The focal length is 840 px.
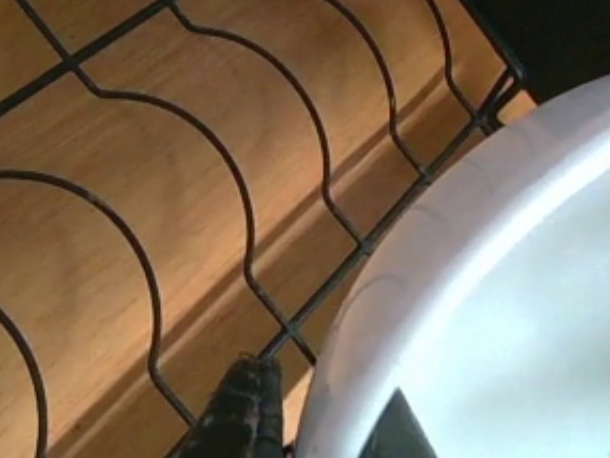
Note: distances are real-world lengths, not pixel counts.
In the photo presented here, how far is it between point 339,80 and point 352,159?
0.028 m

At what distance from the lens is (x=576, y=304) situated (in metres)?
0.119

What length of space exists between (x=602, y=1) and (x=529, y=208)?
0.218 metres

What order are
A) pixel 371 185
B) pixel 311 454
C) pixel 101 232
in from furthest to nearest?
pixel 371 185, pixel 101 232, pixel 311 454

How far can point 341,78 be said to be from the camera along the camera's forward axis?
0.286m

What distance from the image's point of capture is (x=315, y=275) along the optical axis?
0.264 m

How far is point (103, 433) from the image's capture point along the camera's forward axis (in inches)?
8.72

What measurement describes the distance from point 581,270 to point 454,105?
7.93 inches

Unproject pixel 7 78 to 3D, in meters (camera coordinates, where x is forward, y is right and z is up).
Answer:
(0.226, -0.082, 0.042)

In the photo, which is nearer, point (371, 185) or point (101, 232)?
point (101, 232)

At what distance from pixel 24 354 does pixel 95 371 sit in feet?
0.081

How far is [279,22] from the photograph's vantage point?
0.277 metres

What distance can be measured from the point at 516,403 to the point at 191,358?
0.426 feet

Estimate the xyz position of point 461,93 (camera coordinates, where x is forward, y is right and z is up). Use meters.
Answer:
(0.312, 0.059, 0.051)

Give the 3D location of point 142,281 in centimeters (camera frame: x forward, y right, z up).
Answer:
(23.5, -4.5, -1.4)

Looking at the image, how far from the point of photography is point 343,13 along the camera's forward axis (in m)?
0.292

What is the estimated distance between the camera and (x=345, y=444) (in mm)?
72

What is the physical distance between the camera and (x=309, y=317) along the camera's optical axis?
0.257 metres

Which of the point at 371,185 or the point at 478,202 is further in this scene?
the point at 371,185

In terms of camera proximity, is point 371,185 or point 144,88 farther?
point 371,185

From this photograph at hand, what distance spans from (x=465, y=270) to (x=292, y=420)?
18.5cm

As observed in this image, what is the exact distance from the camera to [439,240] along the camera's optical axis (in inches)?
3.12

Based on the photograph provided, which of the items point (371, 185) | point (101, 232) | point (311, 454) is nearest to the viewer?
point (311, 454)
